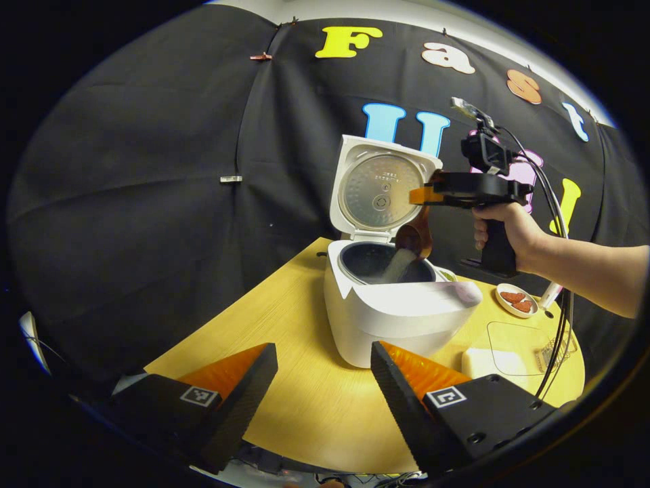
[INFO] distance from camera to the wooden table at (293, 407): 240 mm
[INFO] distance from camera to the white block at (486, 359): 289 mm
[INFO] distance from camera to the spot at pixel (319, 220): 903 mm
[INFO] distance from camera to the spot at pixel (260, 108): 718 mm
